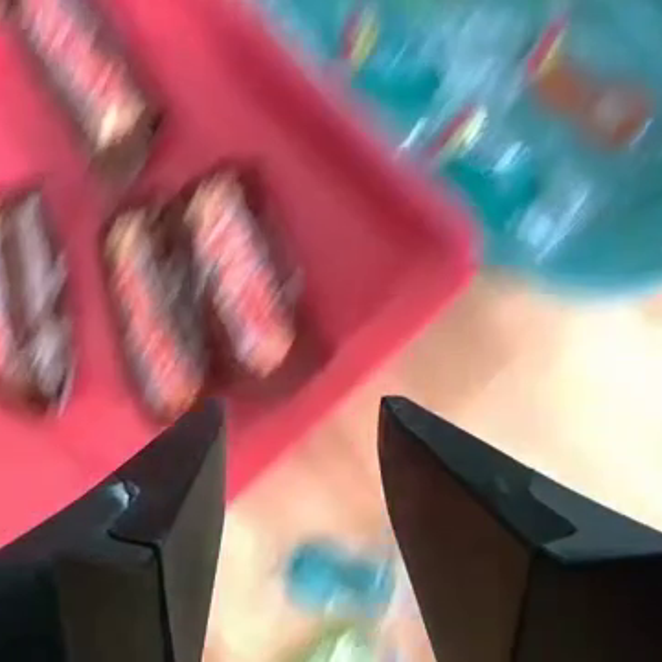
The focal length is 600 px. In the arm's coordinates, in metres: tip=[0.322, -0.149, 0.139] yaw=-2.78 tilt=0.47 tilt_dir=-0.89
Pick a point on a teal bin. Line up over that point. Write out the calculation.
Teal bin: pixel (631, 166)
Spot straight below the gripper: (338, 401)
Offset right in the image ≈ 0.115 m
Offset up in the image ≈ 0.092 m
Image right, in the arm's axes = (cos(yaw), sin(yaw)) = (cos(-2.78), sin(-2.78)) = (-0.935, -0.354)
Image up, in the arm's axes = (-sin(yaw), cos(yaw)) = (0.354, -0.935)
Move = offset right × image right + offset up × image up = 0.115 × (-0.935, -0.354) + 0.092 × (0.354, -0.935) = (-0.075, -0.127) m
New position = tip + move = (0.322, -0.149) + (-0.075, -0.127) = (0.247, -0.276) m
Length of the move = √((-0.075)² + (-0.127)²) = 0.147 m
Lined up before the move (within 0.02 m)? 0.147 ≥ 0.02, so no
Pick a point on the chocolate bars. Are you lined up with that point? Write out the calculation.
Chocolate bars: pixel (164, 276)
Spot straight below the gripper: (338, 401)
Offset right in the image ≈ -0.067 m
Offset up in the image ≈ 0.050 m
Image right, in the arm's axes = (cos(yaw), sin(yaw)) = (cos(-2.78), sin(-2.78)) = (-0.935, -0.354)
Image up, in the arm's axes = (-sin(yaw), cos(yaw)) = (0.354, -0.935)
Move = offset right × image right + offset up × image up = -0.067 × (-0.935, -0.354) + 0.050 × (0.354, -0.935) = (0.080, -0.023) m
New position = tip + move = (0.322, -0.149) + (0.080, -0.023) = (0.402, -0.172) m
Length of the move = √(0.080² + (-0.023)²) = 0.083 m
Lined up (within 0.02 m)? 0.083 ≥ 0.02, so no
